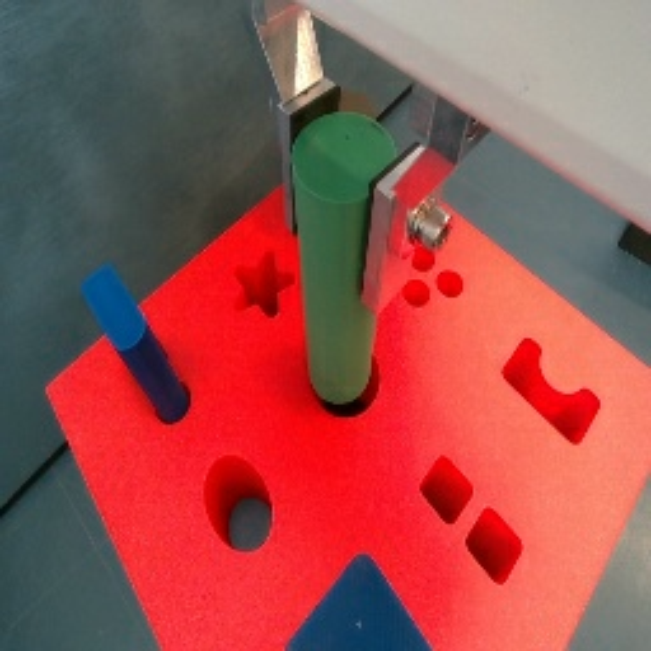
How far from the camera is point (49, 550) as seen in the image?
0.221 metres

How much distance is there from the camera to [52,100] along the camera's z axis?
0.234m

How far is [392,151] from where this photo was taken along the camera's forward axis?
0.125 m

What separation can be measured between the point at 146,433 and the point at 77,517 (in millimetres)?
77

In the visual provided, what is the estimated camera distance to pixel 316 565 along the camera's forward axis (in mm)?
167

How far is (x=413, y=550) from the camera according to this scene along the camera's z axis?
0.551 feet

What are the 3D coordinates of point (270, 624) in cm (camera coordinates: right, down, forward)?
(-1.9, 8.9, 15.8)

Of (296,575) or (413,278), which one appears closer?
(296,575)

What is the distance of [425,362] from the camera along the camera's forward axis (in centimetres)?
20.6

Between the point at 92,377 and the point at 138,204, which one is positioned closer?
the point at 92,377

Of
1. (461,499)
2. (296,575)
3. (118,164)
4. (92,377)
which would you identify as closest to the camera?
(296,575)

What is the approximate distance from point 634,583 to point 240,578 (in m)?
0.199

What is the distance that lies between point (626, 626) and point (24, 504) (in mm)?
329

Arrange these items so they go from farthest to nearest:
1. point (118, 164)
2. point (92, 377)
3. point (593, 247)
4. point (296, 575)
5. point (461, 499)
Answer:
point (593, 247) → point (118, 164) → point (92, 377) → point (461, 499) → point (296, 575)

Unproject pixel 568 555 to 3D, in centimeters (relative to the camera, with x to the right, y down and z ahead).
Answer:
(10.4, 7.1, 16.4)

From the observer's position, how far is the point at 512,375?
0.737 feet

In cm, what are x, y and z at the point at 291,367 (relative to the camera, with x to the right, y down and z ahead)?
(-1.4, 1.5, 20.8)

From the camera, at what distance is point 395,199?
10.9 centimetres

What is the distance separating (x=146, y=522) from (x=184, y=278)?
0.106 meters

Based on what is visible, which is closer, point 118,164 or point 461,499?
point 461,499

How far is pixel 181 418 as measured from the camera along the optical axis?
0.653 feet

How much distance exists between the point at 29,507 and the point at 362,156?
244 mm

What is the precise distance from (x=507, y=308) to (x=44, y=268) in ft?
0.881
